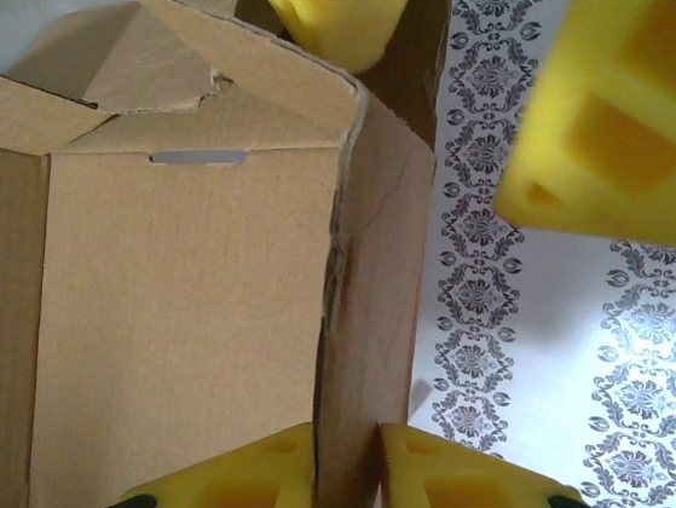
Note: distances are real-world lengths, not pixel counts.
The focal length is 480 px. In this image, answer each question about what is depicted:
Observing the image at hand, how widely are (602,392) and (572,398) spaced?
0.077 ft

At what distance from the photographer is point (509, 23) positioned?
0.362m

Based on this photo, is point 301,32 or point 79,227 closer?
point 301,32

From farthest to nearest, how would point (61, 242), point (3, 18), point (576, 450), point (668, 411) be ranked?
point (576, 450) > point (668, 411) > point (61, 242) > point (3, 18)

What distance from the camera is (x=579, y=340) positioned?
0.367 meters

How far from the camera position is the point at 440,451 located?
0.250ft

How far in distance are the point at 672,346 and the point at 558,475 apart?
14.5 centimetres

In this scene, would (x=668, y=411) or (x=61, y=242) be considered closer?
(x=61, y=242)

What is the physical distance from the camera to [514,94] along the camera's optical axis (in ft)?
1.208

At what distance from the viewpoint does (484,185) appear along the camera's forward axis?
1.282 ft

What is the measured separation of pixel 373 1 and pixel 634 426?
0.392m

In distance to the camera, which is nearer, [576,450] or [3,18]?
[3,18]

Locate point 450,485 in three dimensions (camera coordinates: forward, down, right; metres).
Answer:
(0.069, 0.034, 0.017)

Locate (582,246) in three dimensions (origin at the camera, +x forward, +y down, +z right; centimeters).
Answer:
(35.7, -0.6, 18.6)

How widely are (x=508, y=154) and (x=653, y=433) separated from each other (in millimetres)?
240

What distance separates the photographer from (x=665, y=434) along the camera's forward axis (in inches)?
13.44

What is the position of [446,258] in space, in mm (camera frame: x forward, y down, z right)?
(417, 4, 96)

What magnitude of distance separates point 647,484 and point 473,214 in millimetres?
249

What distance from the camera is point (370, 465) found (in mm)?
84

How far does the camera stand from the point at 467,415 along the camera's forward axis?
0.428m

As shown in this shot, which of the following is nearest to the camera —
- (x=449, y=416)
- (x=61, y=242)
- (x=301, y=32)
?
(x=301, y=32)

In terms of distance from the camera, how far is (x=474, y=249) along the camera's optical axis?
403 mm

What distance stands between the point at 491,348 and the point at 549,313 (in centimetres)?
5.9
